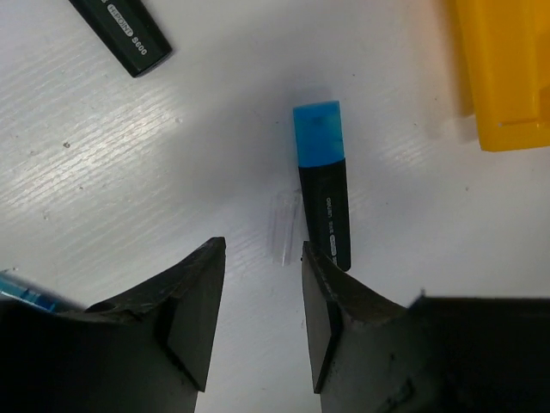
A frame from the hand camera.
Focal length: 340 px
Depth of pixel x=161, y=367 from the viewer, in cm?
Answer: Approximately 7.0 cm.
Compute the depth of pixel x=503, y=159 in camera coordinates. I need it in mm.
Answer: The camera is 230 mm from pixel x=503, y=159.
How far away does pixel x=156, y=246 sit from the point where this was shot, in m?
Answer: It's about 0.195 m away.
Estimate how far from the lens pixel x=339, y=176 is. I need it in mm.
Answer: The depth is 191 mm.
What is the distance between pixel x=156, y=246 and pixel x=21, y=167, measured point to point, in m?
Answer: Approximately 0.078 m.
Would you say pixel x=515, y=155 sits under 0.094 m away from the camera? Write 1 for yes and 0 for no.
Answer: 0
